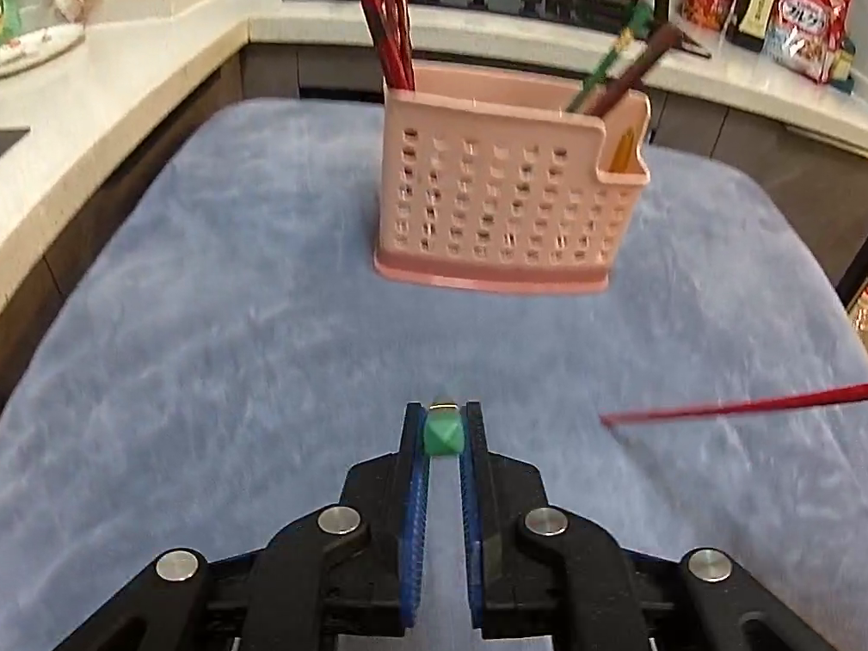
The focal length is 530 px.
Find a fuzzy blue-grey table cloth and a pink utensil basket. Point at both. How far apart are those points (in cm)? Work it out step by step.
Fuzzy blue-grey table cloth: pixel (233, 356), depth ≈ 32.3 cm
Pink utensil basket: pixel (501, 193), depth ≈ 34.3 cm
Gap across the image ≈ 20.4 cm
Depth gap = 34.3 - 32.3 = 2.0 cm
Total distance = sqrt(gap across the image^2 + depth gap^2) = sqrt(20.4^2 + 2.0^2) = 20.5 cm
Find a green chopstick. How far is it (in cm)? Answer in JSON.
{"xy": [639, 21], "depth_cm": 30.7}
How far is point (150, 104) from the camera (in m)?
0.483
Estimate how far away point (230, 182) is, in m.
0.462
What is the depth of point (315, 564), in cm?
6.3
